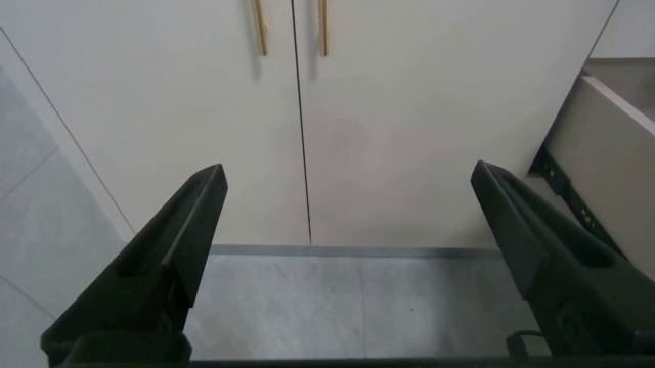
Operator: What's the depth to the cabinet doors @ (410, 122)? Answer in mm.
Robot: 536
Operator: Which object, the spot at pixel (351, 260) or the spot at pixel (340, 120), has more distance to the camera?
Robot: spot at pixel (351, 260)
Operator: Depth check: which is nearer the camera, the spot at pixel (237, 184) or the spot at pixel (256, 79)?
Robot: spot at pixel (256, 79)
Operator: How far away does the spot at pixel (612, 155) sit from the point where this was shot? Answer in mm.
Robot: 440
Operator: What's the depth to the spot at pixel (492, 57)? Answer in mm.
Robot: 458
